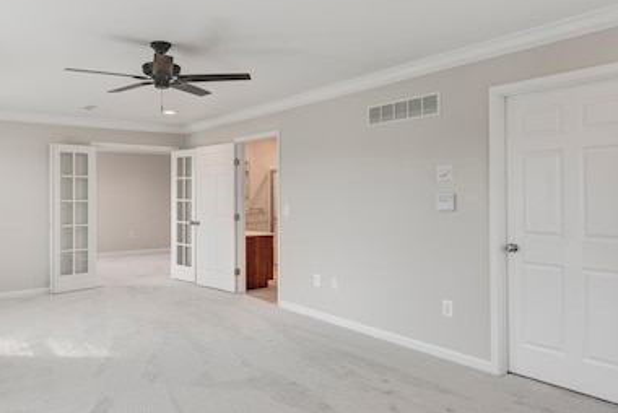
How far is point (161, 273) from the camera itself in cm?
826

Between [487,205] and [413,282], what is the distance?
3.19 feet

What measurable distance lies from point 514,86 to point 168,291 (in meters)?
5.07

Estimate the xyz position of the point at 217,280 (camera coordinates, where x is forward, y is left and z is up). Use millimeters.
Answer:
(6956, 1310, -1040)

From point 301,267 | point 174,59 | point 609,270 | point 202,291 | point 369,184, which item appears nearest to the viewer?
point 609,270

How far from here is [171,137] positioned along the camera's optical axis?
7.88 m

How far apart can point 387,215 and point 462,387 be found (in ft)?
5.34

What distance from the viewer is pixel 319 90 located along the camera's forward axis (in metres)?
5.25

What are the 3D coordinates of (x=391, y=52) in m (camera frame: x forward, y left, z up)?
(4.01, -0.66, 1.25)

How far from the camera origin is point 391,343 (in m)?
4.56

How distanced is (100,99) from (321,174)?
2.76 m

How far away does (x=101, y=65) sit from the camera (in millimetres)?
4164

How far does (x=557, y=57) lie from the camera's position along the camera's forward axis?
3.46 m

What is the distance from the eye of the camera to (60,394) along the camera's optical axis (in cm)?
329

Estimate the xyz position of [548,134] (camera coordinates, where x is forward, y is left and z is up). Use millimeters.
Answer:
(3578, -1687, 516)

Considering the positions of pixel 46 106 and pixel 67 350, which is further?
pixel 46 106

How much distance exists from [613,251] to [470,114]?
4.56 feet

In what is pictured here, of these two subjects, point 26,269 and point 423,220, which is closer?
point 423,220

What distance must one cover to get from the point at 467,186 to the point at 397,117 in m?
0.95

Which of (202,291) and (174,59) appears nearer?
(174,59)

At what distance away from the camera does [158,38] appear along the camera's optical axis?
344 cm

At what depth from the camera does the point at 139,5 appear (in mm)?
2886

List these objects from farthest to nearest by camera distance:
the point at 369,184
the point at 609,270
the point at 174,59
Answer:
1. the point at 369,184
2. the point at 174,59
3. the point at 609,270
